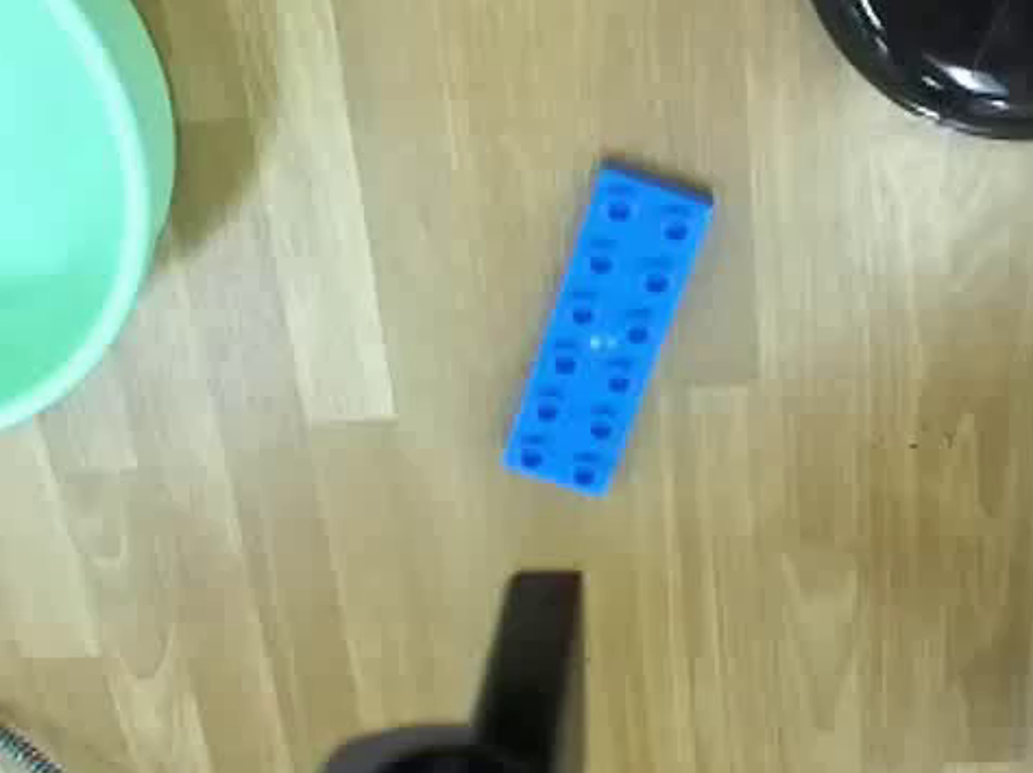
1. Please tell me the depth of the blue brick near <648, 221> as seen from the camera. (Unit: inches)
17.0 inches
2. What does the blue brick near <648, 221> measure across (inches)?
1.2 inches
